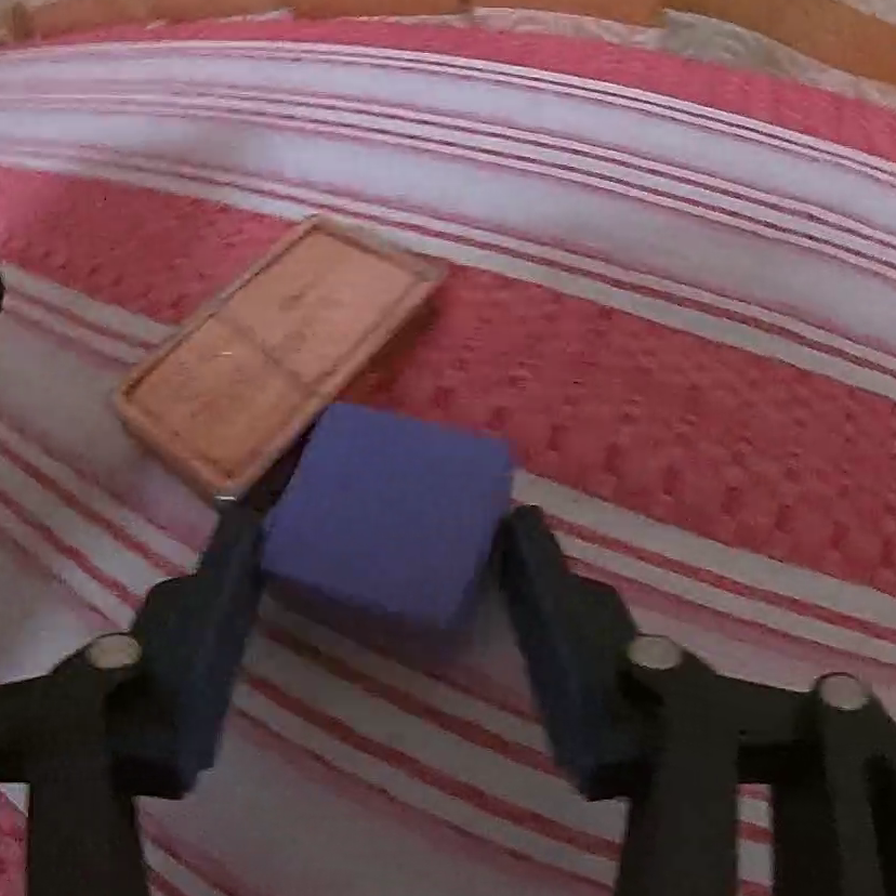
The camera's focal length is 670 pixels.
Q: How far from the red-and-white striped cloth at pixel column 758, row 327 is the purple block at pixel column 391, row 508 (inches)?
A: 4.3 in.
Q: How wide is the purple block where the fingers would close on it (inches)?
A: 1.5 in.
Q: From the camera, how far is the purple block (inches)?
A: 4.5 in.
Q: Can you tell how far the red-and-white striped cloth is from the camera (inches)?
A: 6.0 in.
